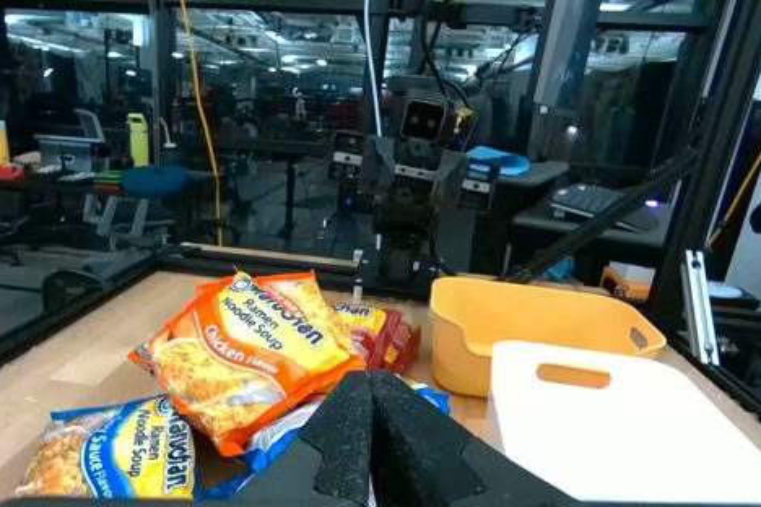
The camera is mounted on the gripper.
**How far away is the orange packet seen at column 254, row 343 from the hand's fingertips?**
26.4 cm

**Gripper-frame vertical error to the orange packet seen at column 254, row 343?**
10.0 cm down

